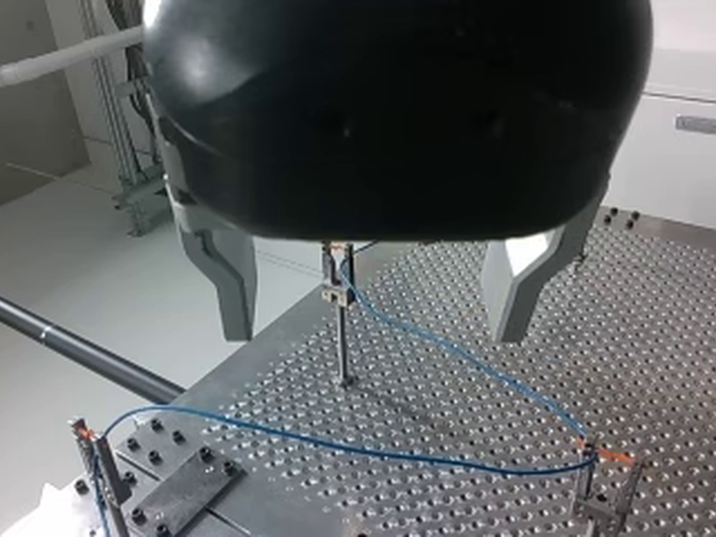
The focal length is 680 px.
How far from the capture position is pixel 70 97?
2835mm

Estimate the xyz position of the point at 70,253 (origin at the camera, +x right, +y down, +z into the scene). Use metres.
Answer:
(-1.010, -0.051, 2.345)

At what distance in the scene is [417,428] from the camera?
2.133ft

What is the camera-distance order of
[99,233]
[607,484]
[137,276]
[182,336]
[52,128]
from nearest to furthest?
[607,484], [182,336], [137,276], [99,233], [52,128]

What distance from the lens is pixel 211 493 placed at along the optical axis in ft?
1.914

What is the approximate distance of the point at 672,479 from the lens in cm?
59.4

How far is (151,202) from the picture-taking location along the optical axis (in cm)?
245.6

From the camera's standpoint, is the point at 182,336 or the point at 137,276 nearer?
the point at 182,336

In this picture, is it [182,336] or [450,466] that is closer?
[450,466]

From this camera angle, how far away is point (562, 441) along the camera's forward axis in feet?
2.077

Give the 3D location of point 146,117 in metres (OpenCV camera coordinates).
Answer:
(-0.745, -0.533, 2.376)

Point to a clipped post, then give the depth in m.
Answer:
(343,336), 0.677 m

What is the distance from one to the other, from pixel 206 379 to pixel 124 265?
1676mm

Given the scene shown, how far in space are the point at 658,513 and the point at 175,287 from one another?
1784 millimetres

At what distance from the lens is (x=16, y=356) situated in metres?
1.867

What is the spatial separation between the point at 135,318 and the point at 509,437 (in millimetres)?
1589

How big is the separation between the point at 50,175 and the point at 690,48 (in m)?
2.437

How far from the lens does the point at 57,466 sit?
1.525 metres
